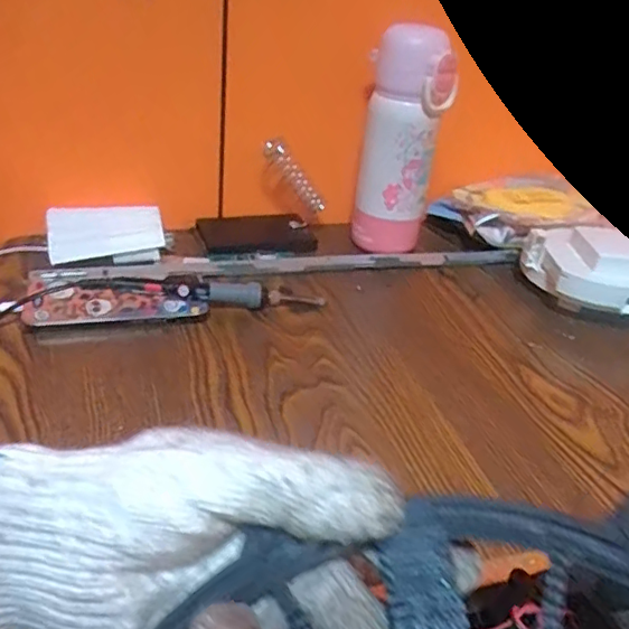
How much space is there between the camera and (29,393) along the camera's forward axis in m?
0.454

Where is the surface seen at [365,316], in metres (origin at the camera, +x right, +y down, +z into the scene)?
(0.044, 0.001, 0.537)

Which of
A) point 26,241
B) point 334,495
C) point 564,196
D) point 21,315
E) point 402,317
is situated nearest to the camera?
point 334,495

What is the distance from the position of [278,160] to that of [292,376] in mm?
230

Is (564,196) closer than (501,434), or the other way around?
(501,434)

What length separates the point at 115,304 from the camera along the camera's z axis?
50.2 centimetres

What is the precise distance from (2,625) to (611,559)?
0.197 meters

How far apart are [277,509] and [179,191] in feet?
1.926

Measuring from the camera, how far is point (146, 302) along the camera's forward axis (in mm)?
505

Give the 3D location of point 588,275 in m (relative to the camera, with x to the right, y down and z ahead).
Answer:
(0.237, -0.033, 0.542)

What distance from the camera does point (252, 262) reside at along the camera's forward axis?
0.583 metres

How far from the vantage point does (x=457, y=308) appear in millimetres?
564

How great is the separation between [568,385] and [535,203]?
0.260 m

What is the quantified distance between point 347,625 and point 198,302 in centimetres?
34.9

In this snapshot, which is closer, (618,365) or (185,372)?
(185,372)

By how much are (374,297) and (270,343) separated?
0.118 m

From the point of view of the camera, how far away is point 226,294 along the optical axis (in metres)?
0.517

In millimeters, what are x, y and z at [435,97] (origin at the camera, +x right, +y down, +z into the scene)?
(107, -190, 550)

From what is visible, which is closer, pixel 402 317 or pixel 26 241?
pixel 402 317

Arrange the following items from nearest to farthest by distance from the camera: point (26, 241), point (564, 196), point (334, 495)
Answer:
point (334, 495) → point (26, 241) → point (564, 196)

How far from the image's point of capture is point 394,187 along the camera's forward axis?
1.927ft

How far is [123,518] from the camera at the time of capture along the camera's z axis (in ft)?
0.633

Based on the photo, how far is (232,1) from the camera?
20.61 inches
